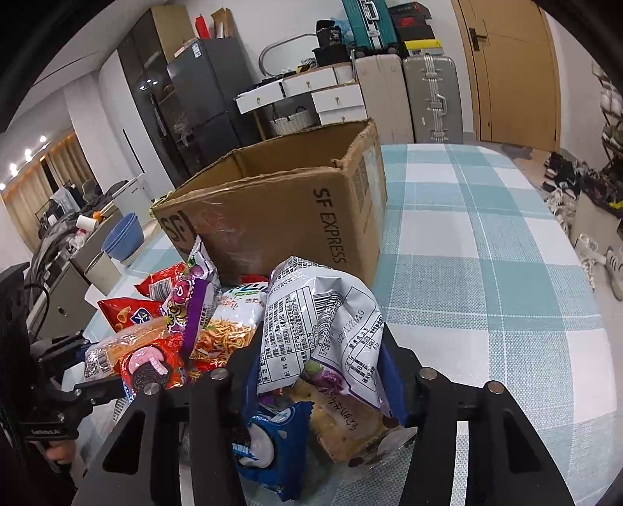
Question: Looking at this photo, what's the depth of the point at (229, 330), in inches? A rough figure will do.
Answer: Measured from the camera, the point at (229, 330) is 6 inches away.

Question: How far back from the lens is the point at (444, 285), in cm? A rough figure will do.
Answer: The depth of the point at (444, 285) is 18 centimetres.

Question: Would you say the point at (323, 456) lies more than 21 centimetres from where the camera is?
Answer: no

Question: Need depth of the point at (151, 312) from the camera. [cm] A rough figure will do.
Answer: The point at (151, 312) appears at a camera distance of 20 centimetres.

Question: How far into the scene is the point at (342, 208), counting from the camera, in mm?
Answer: The estimated depth of the point at (342, 208) from the camera is 130 millimetres.

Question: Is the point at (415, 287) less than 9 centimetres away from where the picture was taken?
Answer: no

